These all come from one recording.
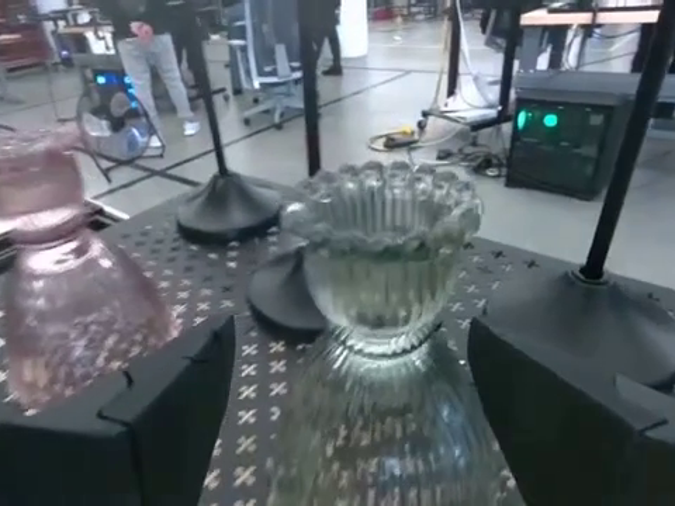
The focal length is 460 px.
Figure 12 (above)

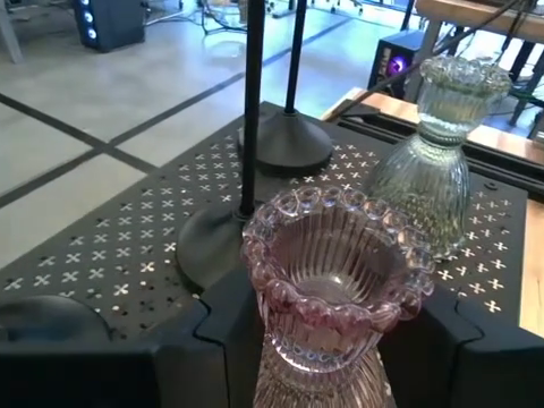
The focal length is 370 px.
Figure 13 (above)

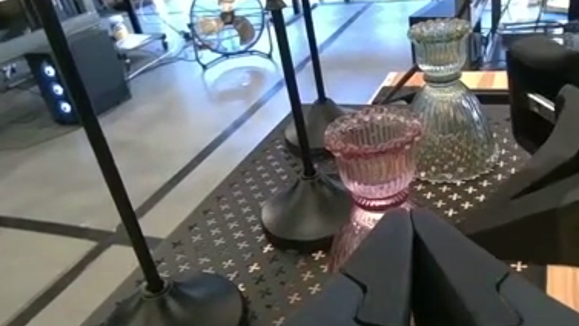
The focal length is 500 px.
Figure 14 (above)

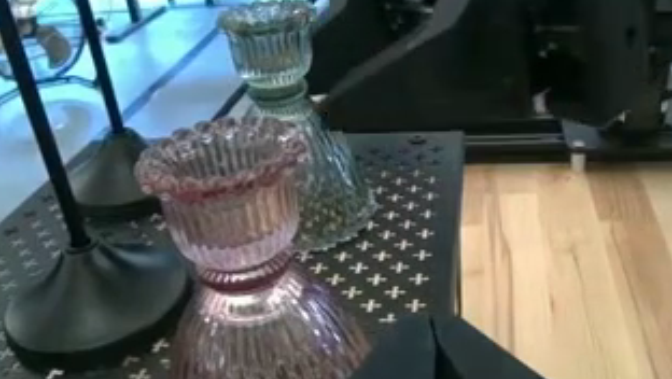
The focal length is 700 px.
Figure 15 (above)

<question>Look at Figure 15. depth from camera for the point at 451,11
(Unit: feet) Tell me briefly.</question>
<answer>Maybe 0.8 ft.</answer>
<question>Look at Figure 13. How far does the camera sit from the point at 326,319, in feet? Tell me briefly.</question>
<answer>Its depth is about 0.2 ft.</answer>
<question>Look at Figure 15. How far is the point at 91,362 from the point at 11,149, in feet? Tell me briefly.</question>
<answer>It's about 10.3 ft.</answer>
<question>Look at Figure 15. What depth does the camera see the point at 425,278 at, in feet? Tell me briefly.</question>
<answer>0.9 ft, roughly.</answer>
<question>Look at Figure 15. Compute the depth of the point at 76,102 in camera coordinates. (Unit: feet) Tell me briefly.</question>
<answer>I'd say 11.6 ft.</answer>
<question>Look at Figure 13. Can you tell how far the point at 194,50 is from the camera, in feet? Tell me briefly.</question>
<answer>Roughly 10.5 ft.</answer>
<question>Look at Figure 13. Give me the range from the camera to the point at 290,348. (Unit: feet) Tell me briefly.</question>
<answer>0.3 ft or so.</answer>
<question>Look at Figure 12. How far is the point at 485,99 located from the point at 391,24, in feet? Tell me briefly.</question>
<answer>My estimate is 9.1 ft.</answer>
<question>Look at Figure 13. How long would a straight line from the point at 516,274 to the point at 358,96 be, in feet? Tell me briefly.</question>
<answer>My estimate is 1.8 ft.</answer>
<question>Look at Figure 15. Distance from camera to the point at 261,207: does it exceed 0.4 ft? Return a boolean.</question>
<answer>True</answer>
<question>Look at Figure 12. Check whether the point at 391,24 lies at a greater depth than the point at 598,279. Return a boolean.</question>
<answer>True</answer>
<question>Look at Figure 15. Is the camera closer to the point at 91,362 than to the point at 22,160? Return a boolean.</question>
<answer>True</answer>
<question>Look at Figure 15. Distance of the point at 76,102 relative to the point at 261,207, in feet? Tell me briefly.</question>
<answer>Somewhere around 11.9 ft.</answer>
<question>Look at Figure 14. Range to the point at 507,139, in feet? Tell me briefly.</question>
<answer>Roughly 1.1 ft from the viewpoint.</answer>
